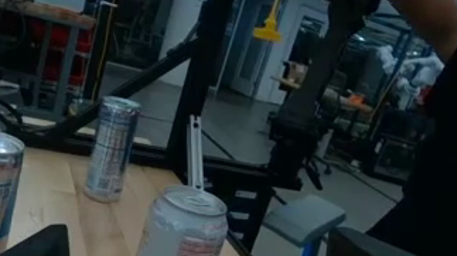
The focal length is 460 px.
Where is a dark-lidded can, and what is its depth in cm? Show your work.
Pixel: (118, 118)
Edge pixels: (100, 199), (122, 99)
Apparent size = √((122 − 100)² + (199 − 99)²) = 102 px
Physical size ≈ 13.9 cm
Distance = focal length × physical size / apparent size = 460 × 13.9 / 102 = 62.7 cm
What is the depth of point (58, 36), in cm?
345.9
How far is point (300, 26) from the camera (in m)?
4.587
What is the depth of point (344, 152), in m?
4.697
